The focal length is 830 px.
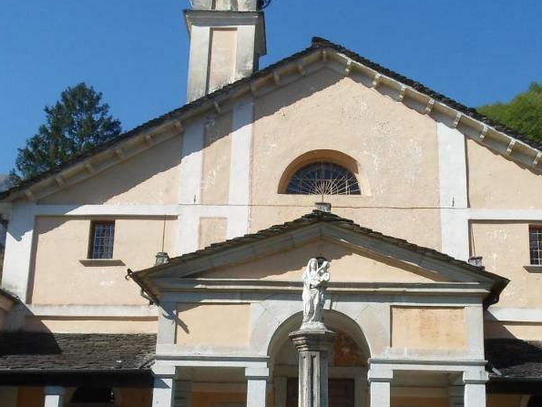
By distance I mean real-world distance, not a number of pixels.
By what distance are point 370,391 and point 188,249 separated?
21.0ft

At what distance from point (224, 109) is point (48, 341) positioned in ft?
25.4

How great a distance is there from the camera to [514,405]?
20136 millimetres

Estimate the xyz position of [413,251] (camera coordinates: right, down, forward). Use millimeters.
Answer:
(3142, 1065, 18261)

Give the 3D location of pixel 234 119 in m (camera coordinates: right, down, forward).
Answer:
(-0.98, -2.27, 23.19)

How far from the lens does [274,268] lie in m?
18.6

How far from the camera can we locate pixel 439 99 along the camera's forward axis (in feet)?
74.8

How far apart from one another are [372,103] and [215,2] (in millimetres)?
7963

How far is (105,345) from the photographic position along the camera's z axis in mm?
20379

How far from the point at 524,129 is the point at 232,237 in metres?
36.2

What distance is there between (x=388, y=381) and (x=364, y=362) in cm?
239

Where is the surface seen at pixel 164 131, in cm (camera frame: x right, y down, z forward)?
(-288, -193, 2302)

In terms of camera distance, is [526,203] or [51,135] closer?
[526,203]

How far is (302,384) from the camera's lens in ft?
28.6

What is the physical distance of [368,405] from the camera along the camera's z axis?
65.7 ft

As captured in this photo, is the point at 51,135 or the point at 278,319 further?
the point at 51,135

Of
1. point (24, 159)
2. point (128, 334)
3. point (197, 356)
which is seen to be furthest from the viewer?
point (24, 159)

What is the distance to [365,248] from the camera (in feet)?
60.9

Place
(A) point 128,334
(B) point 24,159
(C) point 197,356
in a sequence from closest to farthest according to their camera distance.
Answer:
(C) point 197,356 → (A) point 128,334 → (B) point 24,159

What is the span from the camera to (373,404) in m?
17.5

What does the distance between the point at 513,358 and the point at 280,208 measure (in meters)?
7.18

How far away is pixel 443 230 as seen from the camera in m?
21.9
